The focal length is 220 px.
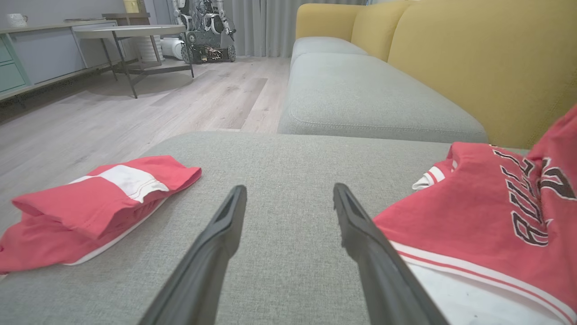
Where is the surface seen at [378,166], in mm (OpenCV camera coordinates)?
(128, -8, 313)

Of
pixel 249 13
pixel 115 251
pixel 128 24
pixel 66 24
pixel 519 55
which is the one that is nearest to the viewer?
pixel 115 251

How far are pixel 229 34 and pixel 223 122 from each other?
215.6 centimetres

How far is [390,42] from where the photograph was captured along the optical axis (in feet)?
4.532

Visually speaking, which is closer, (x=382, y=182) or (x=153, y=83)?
(x=382, y=182)

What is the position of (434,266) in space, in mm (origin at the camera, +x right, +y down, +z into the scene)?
(122, 78, 181)

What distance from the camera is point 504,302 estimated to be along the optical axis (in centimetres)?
15.3

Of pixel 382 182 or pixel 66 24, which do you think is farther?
pixel 66 24

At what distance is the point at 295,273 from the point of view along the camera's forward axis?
18.3 cm

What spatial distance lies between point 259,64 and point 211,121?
6.010 ft

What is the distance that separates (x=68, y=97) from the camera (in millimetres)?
1652

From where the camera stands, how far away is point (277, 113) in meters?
1.469

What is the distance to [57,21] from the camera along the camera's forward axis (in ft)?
5.737

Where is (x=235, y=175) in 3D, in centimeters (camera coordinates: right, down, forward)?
(-7.0, 0.4, 29.3)

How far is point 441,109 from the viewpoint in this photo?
59.4cm

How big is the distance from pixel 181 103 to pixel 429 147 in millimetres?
1635

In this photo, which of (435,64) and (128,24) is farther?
(128,24)

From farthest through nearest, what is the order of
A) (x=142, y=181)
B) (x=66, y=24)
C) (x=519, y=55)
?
(x=66, y=24) > (x=519, y=55) > (x=142, y=181)

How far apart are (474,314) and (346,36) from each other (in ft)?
9.158

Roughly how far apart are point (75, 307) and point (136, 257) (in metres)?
0.053

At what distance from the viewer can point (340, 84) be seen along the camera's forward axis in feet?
2.342

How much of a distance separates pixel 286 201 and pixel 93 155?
3.881ft

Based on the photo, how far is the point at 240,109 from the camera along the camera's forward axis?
1509 millimetres
